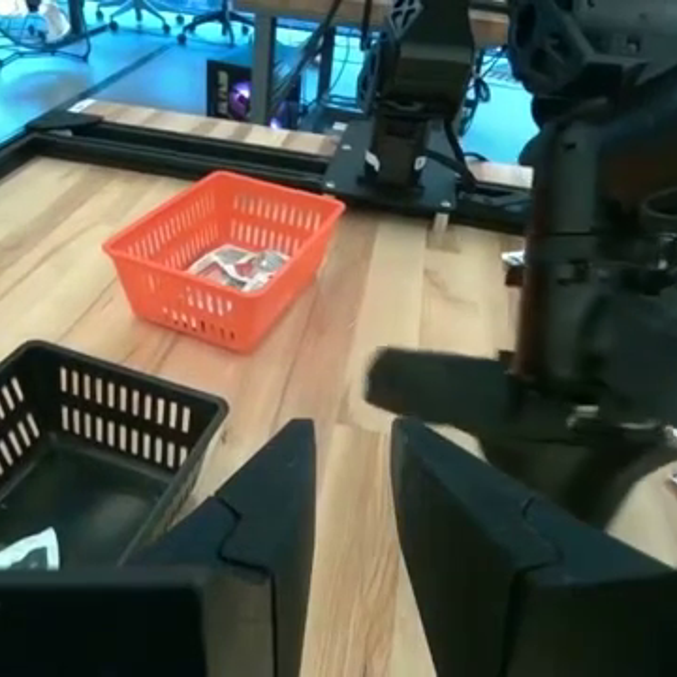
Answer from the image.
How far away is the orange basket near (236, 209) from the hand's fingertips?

about 16.7 inches

